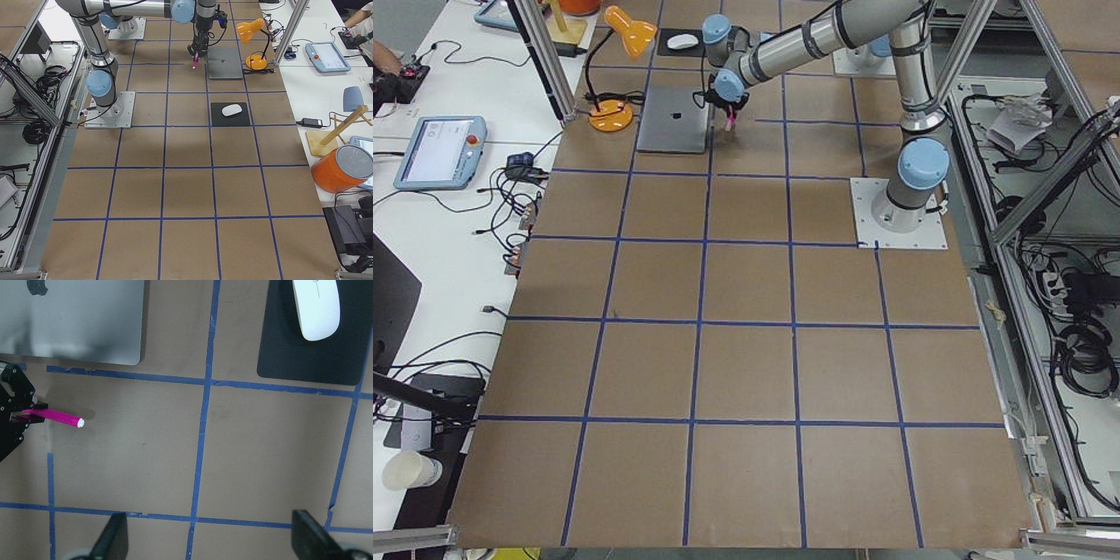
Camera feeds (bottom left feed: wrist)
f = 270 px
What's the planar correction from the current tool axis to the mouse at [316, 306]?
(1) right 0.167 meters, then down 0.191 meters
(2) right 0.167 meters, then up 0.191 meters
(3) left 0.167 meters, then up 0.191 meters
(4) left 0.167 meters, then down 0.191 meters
(2)
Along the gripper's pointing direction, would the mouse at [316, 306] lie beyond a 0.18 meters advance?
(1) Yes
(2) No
(1)
